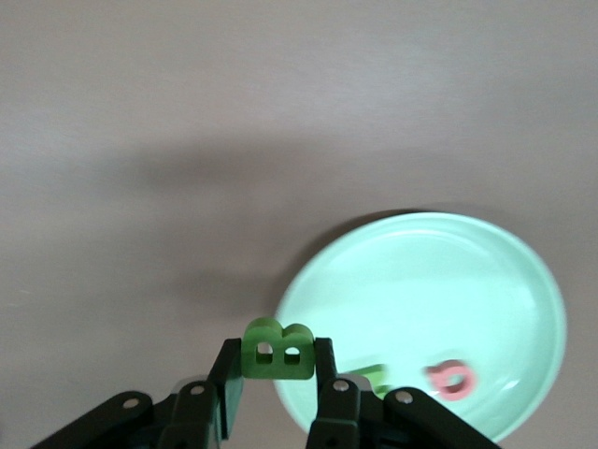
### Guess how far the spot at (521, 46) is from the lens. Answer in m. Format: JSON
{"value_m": 0.221}

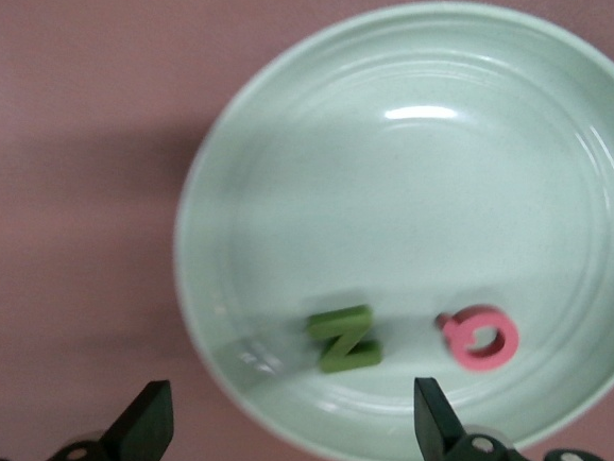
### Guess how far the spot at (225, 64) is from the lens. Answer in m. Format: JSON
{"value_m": 0.169}

